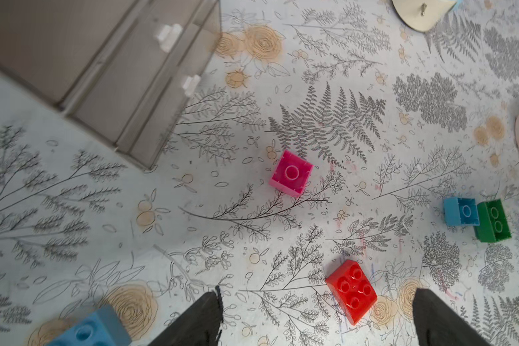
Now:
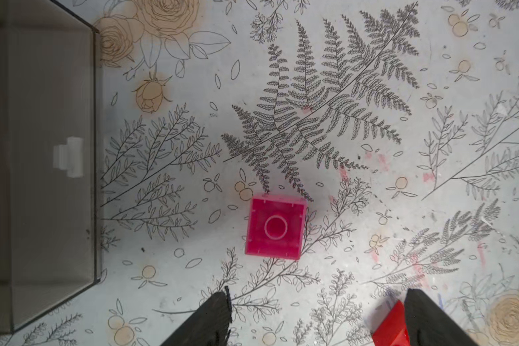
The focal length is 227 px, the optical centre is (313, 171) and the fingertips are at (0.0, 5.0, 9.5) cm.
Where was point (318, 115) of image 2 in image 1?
[326, 130]
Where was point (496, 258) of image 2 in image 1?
[408, 252]
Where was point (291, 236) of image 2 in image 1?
[299, 181]
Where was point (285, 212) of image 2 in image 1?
[299, 166]
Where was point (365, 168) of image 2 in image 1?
[344, 169]
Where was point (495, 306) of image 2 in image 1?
[404, 285]
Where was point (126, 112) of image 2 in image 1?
[217, 81]
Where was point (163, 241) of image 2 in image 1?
[206, 162]
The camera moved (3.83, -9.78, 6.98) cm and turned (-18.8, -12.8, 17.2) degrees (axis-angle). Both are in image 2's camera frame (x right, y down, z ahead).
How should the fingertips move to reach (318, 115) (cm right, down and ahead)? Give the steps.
Same point in image 1: (326, 130)
Lens distortion: small
With the camera's turn undone = (326, 130) rotated by (18.8, 12.8, -17.2) degrees = (356, 32)
Parallax in y = 32 - 115 = -83 px
Pixels from centre = 32 - 171 = -139 px
Depth = (focal length · move down - pixels from centre · move ahead) / parallax = (227 · (-9.78) - (-139) · 6.98) / (-83) = (-2220.06 - (-970.22)) / (-83) = -1249.84 / (-83) = 15.1 cm
Right of the camera ≈ 0.3 cm
Down from the camera ≈ -3.5 cm
Offset = (right, down, depth) - fingertips = (0.3, -3.5, 15.1) - (0.0, 5.0, 9.5) = (0.3, -8.5, 5.6) cm
Between the fingers? no
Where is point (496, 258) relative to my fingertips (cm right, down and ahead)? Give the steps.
Same point in image 1: (408, 252)
Lens distortion: small
With the camera's turn undone = (408, 252) rotated by (18.8, 12.8, -17.2) degrees = (480, 138)
Parallax in y = 138 - 258 = -120 px
Pixels from centre = 138 - 171 = -33 px
Depth = (focal length · move down - pixels from centre · move ahead) / parallax = (227 · (-9.78) - (-33) · 6.98) / (-120) = (-2220.06 - (-230.34)) / (-120) = -1989.72 / (-120) = 16.6 cm
Right of the camera ≈ 13.4 cm
Down from the camera ≈ 6.0 cm
Offset = (right, down, depth) - fingertips = (13.4, 6.0, 16.6) - (0.0, 5.0, 9.5) = (13.4, 1.0, 7.1) cm
Between the fingers? no
